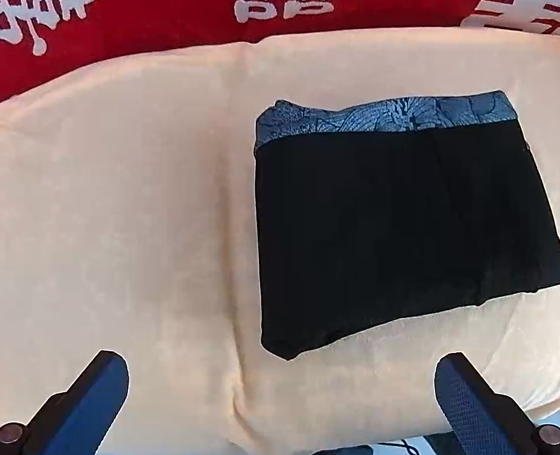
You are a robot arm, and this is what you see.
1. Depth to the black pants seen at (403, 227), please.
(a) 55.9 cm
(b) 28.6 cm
b
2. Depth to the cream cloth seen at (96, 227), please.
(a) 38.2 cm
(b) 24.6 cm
a
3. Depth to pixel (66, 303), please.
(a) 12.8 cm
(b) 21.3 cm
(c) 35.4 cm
c
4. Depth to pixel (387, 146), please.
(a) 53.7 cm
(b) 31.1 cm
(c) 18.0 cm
b
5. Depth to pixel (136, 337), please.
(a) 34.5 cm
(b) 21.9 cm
a
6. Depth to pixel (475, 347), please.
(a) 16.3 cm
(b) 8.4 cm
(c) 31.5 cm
c
